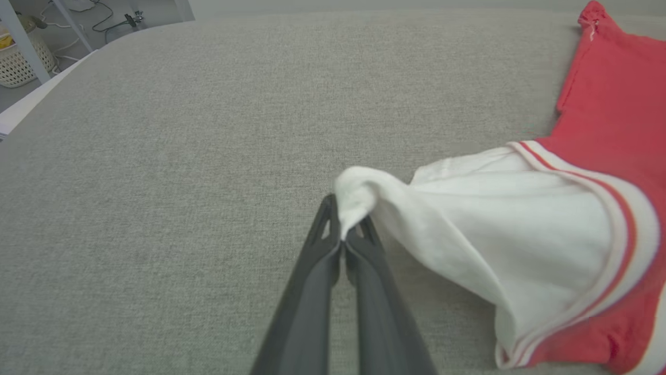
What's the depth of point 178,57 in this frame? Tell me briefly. About 0.278 m from the camera.
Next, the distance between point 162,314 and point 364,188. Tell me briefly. roughly 0.122 m
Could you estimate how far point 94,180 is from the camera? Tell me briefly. Looks like 0.185 m.
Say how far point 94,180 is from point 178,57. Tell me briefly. 0.158 m
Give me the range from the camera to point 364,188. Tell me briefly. Roughly 0.089 m from the viewpoint.
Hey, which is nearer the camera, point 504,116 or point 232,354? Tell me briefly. Point 232,354 sits closer.
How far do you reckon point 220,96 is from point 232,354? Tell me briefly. Best guess: 0.189 m.
